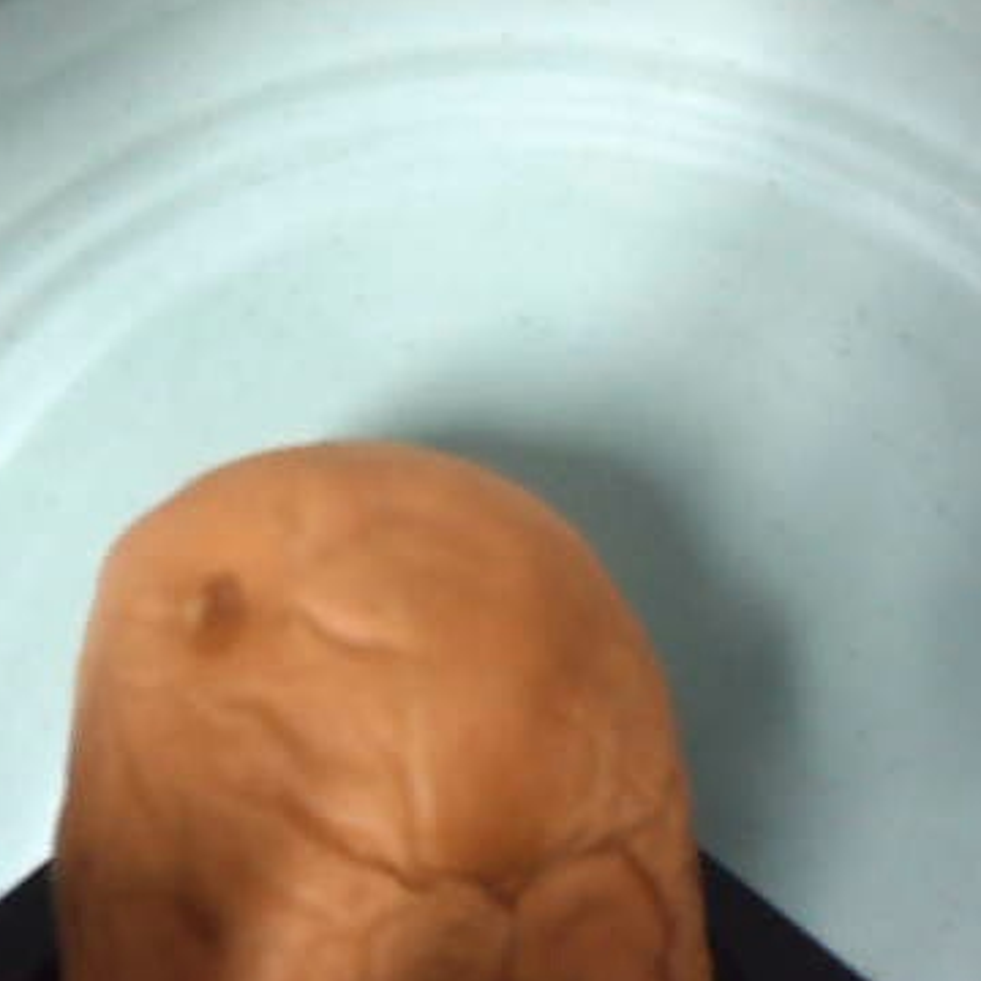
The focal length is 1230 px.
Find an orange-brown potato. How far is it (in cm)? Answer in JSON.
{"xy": [382, 930], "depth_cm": 7.6}
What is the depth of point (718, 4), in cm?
11.9
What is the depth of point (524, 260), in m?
0.127
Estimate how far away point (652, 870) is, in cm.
8.4
